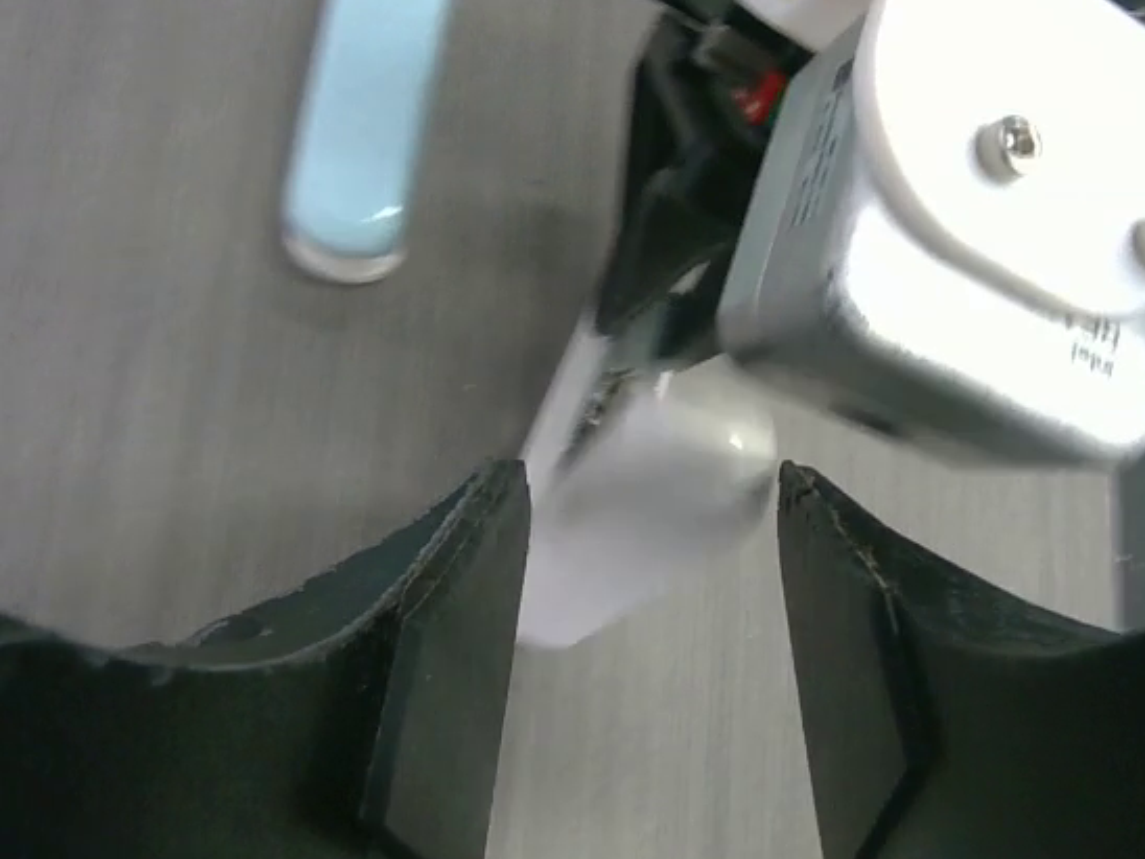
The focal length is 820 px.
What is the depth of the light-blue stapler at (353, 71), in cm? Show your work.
Actual size ≈ 2.9 cm
Endpoints: (309, 63), (430, 86)
Size in pixels = √((430 - 309)² + (86 - 63)²) = 123 px
Distance = focal length · actual size / size in pixels = 820 · 2.9 / 123 = 19.3 cm
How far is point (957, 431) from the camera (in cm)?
8.5
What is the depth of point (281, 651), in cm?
6.7
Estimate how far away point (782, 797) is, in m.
0.25
